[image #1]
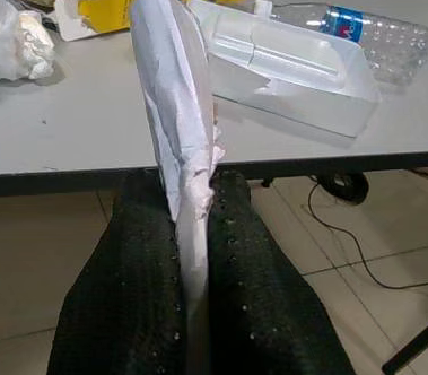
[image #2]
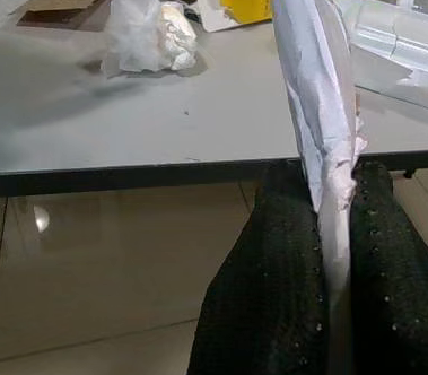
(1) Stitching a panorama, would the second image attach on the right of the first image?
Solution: no
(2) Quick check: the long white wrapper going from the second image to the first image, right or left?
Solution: left
